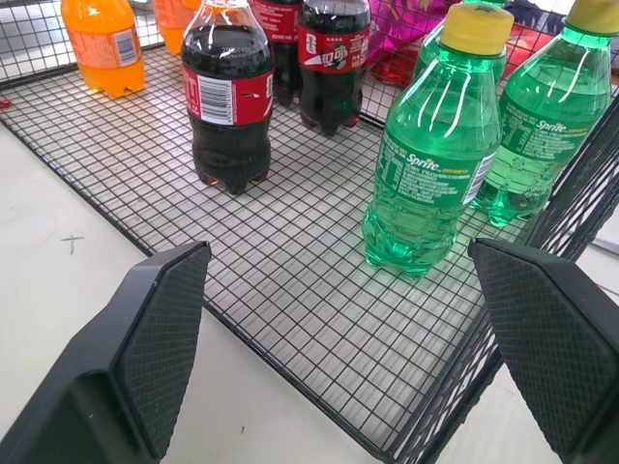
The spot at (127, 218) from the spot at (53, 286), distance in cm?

7.0

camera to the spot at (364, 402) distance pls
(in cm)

20.8

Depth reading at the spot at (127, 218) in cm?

29.0

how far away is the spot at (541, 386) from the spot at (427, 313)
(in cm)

18.6

